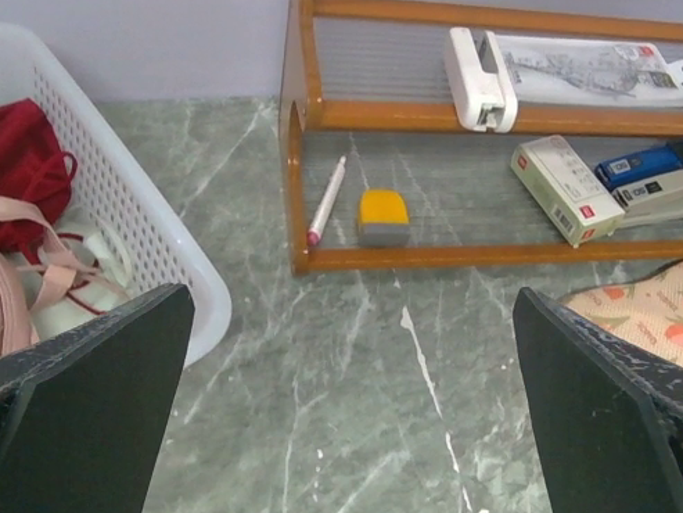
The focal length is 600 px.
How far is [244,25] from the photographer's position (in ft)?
1.870

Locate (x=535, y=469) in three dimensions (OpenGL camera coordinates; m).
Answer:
(0.153, -0.166, -0.466)

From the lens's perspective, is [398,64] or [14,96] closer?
[398,64]

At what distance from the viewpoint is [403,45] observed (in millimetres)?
483

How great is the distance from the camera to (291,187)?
1.736ft

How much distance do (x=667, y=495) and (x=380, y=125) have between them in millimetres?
379

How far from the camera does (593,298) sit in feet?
1.731

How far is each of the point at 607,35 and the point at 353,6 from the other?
0.241m

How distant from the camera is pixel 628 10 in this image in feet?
2.161

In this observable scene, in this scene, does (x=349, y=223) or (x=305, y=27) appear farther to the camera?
(x=349, y=223)

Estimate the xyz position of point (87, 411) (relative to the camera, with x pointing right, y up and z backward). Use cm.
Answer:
(-4.1, -2.5, -10.1)

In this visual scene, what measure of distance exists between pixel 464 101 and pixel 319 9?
0.506ft

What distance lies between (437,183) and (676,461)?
553 millimetres

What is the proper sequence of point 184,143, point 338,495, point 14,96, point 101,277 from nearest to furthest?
point 338,495 → point 101,277 → point 14,96 → point 184,143

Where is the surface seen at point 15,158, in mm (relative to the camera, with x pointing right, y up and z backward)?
(-260, 79, -488)

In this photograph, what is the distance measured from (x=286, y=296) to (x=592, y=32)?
1.205ft

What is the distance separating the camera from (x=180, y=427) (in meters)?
0.448

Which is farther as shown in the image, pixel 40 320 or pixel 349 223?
pixel 349 223

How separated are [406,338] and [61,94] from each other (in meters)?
0.340

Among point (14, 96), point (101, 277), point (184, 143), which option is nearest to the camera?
point (101, 277)

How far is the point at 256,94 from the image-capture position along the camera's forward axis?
25.28 inches

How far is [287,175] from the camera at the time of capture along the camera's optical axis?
1.784ft

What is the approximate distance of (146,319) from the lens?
0.410 ft
